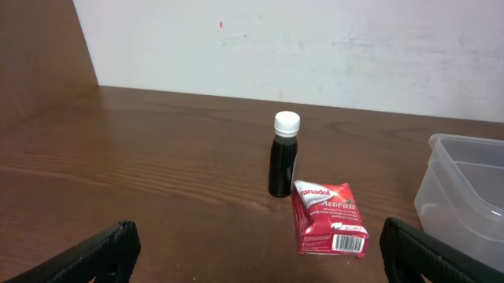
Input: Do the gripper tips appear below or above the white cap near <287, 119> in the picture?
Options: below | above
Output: below
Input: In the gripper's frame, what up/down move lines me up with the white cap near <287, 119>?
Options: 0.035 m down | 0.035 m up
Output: 0.035 m down
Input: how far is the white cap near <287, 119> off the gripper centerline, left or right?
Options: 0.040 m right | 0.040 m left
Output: 0.040 m right
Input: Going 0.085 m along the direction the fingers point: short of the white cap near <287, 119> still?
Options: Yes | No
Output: Yes
